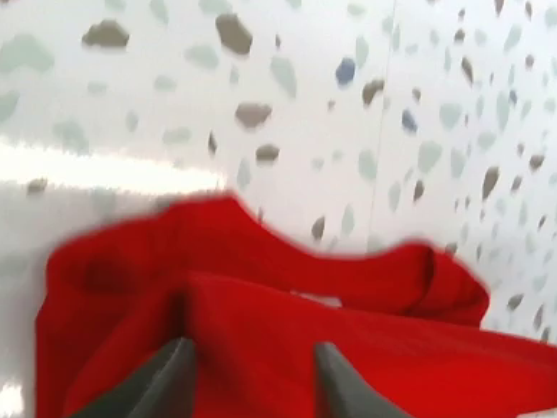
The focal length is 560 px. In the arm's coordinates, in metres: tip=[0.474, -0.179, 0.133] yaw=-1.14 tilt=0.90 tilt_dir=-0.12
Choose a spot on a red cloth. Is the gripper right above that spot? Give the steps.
Red cloth: at (197, 270)
Going straight down, the gripper lands at: (118, 290)
Gap right in the image ≈ 0.039 m
Gap up in the image ≈ 0.005 m
Image right, in the arm's axes = (cos(yaw), sin(yaw)) = (cos(-1.14), sin(-1.14)) = (0.418, -0.909)
Image up, in the arm's axes = (-sin(yaw), cos(yaw)) = (0.909, 0.418)
Move = gap right × image right + gap up × image up = 0.039 × (0.418, -0.909) + 0.005 × (0.909, 0.418) = (0.021, -0.033) m
Target = tip + move = (0.474, -0.179) + (0.021, -0.033) = (0.495, -0.212) m
Length of the move = √(0.021² + (-0.033)²) = 0.039 m
Lined up (within 0.02 m)? 0.039 ≥ 0.02, so no
